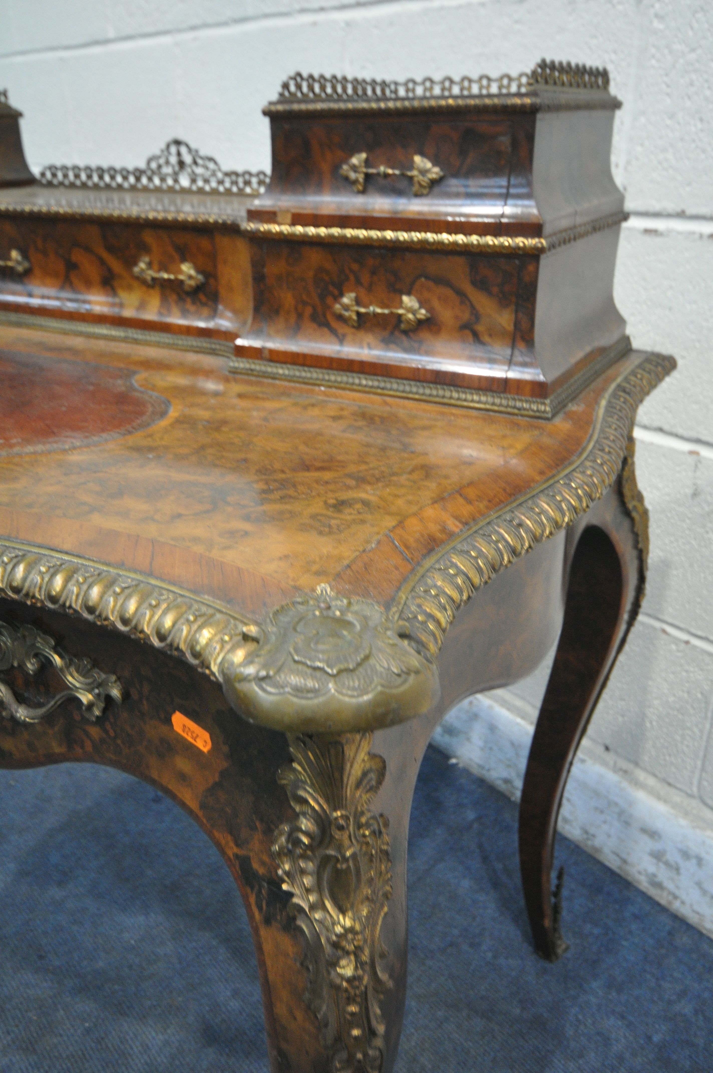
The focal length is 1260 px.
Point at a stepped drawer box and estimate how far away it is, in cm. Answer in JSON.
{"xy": [440, 237], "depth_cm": 112.4}
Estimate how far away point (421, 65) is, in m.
1.705
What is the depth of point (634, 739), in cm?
170.5
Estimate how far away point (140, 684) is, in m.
0.931
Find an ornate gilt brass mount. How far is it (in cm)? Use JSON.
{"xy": [330, 668], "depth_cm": 75.5}
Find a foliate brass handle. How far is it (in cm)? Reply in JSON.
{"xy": [416, 174], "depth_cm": 113.1}
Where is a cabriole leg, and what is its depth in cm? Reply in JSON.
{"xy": [579, 687], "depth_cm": 143.6}
